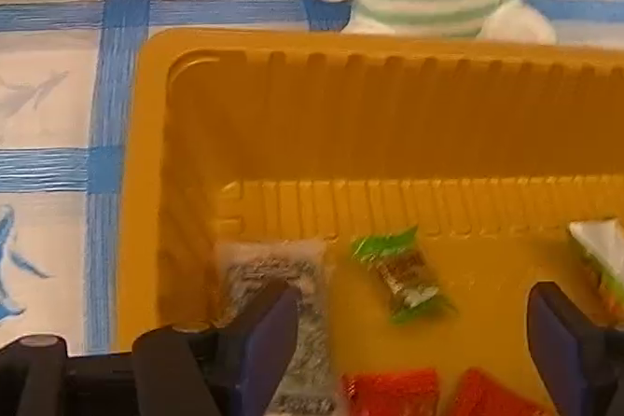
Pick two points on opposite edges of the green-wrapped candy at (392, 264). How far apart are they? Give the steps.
Physical size: about 3.7 cm
Opposite edges: (379, 234), (417, 318)
Size in the image = sqrt((417 - 379)^2 + (318 - 234)^2) = 92 px
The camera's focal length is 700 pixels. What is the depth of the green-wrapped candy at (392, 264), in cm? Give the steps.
Distance from the camera = focal length * physical size / size in the image = 700 * 3.7 / 92 = 28.2 cm
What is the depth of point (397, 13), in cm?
33.3
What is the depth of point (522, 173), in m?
0.33
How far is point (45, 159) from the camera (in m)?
0.28
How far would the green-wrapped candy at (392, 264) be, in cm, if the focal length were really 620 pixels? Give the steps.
Distance from the camera = focal length * physical size / size in the image = 620 * 3.7 / 92 = 24.9 cm
